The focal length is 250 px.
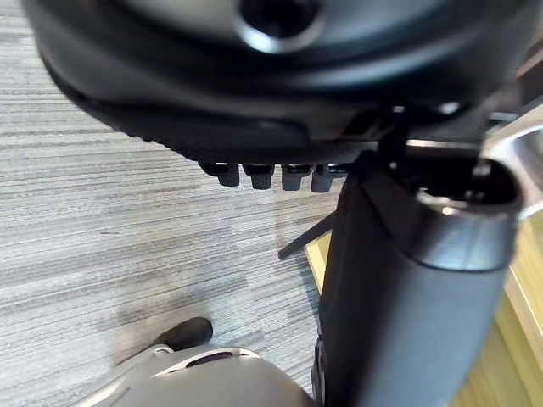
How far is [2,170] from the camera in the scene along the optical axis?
456 mm

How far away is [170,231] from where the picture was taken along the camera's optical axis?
535 mm

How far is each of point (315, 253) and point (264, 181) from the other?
447 millimetres

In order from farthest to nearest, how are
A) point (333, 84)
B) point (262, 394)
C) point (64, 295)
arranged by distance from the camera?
point (64, 295) > point (262, 394) > point (333, 84)

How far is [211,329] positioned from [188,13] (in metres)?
0.552

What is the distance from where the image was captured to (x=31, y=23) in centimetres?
4.2

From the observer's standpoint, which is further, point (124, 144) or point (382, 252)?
point (124, 144)

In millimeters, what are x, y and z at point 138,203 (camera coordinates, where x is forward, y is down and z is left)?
(527, -29, 301)

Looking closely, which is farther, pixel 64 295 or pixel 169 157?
pixel 169 157

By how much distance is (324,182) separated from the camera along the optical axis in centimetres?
9.6

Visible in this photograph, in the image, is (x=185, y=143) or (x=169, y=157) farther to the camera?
(x=169, y=157)

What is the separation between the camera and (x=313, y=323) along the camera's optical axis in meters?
0.589

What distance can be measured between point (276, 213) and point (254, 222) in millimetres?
62

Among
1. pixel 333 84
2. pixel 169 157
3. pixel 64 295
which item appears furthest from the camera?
pixel 169 157

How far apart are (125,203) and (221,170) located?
0.520 metres

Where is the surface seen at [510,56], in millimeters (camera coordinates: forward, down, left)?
(36, -24, -34)

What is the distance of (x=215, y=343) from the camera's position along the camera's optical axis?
1.662 feet

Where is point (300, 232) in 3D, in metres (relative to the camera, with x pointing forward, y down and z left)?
(0.648, 0.041, -0.047)

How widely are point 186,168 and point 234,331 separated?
379 millimetres

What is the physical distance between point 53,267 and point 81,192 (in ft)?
0.486

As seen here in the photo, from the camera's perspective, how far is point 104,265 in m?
0.476

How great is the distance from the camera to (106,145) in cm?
53.6

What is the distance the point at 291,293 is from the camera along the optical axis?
59.1 cm
